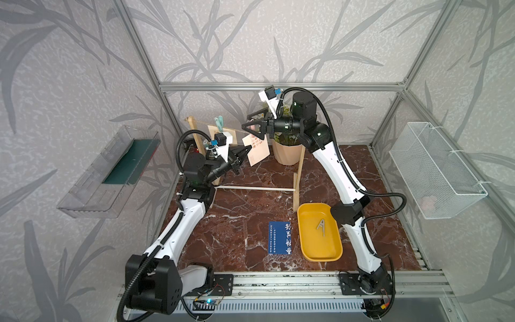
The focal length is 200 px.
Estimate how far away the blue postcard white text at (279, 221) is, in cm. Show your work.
Endpoints: (268, 221), (290, 221)
True size ≈ 10.2 cm
Size in pixels = 290 - 268 = 22 px
Depth = focal length × true size / size in pixels = 200 × 10.2 / 22 = 92.7 cm
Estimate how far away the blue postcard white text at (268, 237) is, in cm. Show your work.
Endpoints: (268, 221), (268, 253)
True size ≈ 13.6 cm
Size in pixels = 253 - 221 = 32 px
Depth = focal length × true size / size in pixels = 200 × 13.6 / 32 = 85.0 cm
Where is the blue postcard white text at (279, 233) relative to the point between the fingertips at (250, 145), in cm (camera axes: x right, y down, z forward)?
11.2, 37.3, 19.0
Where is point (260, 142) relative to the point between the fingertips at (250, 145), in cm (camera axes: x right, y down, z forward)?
3.4, -1.3, 2.1
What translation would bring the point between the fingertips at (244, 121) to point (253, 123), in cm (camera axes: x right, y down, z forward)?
3.5, 1.4, -5.2
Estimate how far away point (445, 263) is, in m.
0.768
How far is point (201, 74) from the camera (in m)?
0.934
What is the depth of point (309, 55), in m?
0.875
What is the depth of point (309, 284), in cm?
76.4
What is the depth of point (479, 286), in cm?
64.6
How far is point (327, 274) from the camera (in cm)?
78.5
